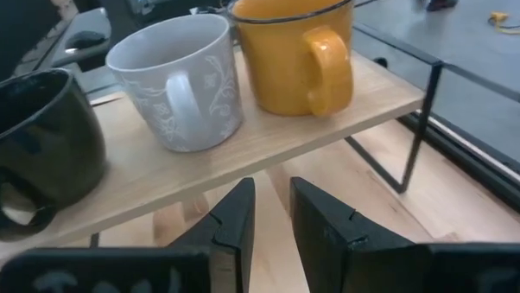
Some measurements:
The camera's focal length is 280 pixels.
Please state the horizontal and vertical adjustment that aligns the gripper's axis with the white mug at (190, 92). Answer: 1.7 inches left, 0.8 inches up
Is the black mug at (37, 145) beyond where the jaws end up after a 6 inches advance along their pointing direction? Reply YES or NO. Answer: NO
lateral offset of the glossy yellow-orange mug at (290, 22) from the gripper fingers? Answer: 0.9 inches right
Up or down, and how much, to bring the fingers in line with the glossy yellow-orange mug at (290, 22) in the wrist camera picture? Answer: 2.5 inches up
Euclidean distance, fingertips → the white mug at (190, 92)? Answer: roughly 3.6 inches
